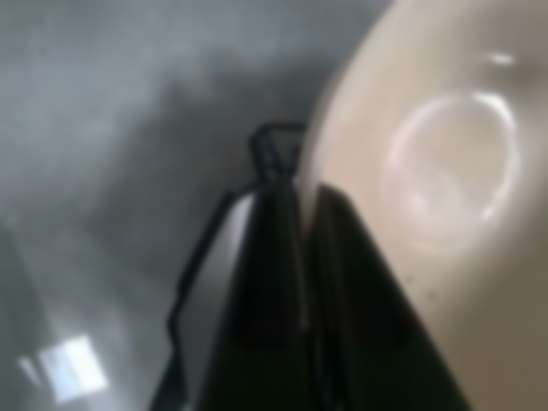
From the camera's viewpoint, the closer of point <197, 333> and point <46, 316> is point <197, 333>.
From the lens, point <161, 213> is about 687 mm away.
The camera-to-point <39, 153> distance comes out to 650 mm.
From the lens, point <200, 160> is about 675 mm away.
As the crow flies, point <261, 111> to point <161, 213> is 191 mm.
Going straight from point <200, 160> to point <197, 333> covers 258 mm.
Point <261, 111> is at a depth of 668 mm.
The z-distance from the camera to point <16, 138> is 641 mm.
